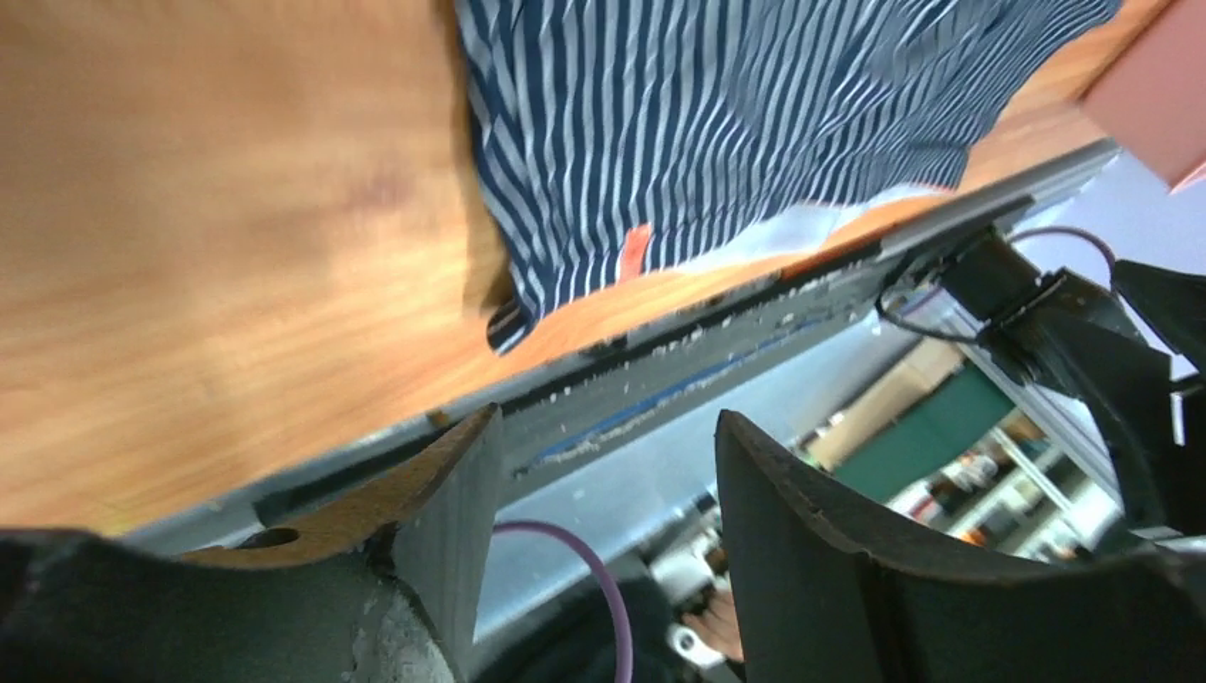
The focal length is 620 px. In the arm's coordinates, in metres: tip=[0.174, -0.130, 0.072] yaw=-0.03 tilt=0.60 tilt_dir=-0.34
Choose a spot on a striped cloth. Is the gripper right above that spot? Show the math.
Striped cloth: at (680, 114)
Where the gripper would land: (476, 228)
Offset right in the picture ≈ 0.068 m
Offset up in the picture ≈ 0.013 m
Picture right, in the arm's axes = (cos(yaw), sin(yaw)) = (cos(-0.03), sin(-0.03)) = (1.000, -0.030)
Picture up, in the arm's axes = (-sin(yaw), cos(yaw)) = (0.030, 1.000)
Move = offset right * picture right + offset up * picture up = 0.068 * (1.000, -0.030) + 0.013 * (0.030, 1.000) = (0.068, 0.011) m
Goal = tip + move = (0.174, -0.130) + (0.068, 0.011) = (0.242, -0.119) m
Length of the move = sqrt(0.068^2 + 0.011^2) = 0.069 m
Lined up (within 0.02 m)? 0.069 >= 0.02, so no
